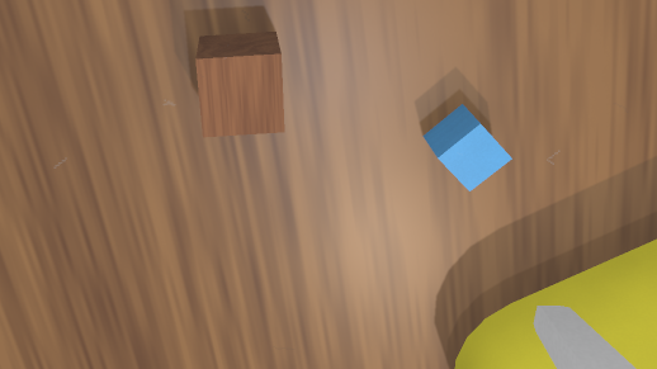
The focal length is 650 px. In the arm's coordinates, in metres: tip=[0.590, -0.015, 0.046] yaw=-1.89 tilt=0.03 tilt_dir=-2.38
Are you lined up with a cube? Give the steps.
Cube: pixel (240, 84)
Spot straight below the gripper: (235, 104)
Error right in the image ~ 0.001 m
Error up in the image ~ 0.007 m
Image right, in the arm's axes = (cos(yaw), sin(yaw)) = (cos(-1.89), sin(-1.89)) = (-0.314, -0.949)
Image up, in the arm's axes = (-sin(yaw), cos(yaw)) = (0.949, -0.314)
Move = error right * image right + error up * image up = 0.001 * (-0.314, -0.949) + 0.007 * (0.949, -0.314) = (0.006, -0.003) m
Target = tip + move = (0.590, -0.015) + (0.006, -0.003) = (0.596, -0.018) m
Distance to move = sqrt(0.006**2 + (-0.003)**2) = 0.007 m
Lined up (within 0.02 m)? 0.007 < 0.02, so yes
